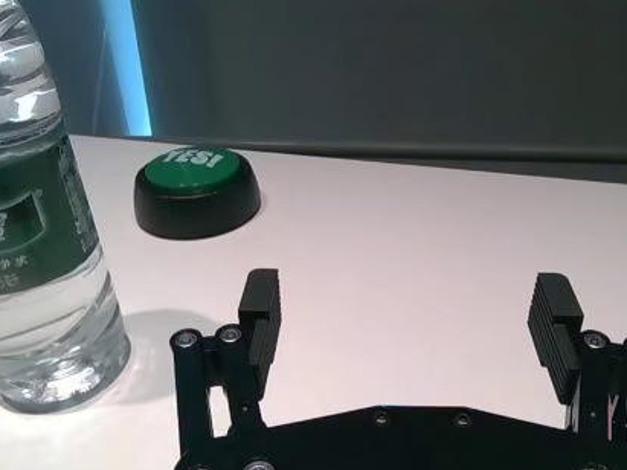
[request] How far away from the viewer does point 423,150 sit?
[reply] 83.1cm
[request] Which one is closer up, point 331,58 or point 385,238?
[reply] Point 385,238
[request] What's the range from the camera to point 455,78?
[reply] 93.6cm
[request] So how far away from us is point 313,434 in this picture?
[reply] 11.1cm
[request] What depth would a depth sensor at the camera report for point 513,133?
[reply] 96.7cm
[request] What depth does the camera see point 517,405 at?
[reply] 26.9cm
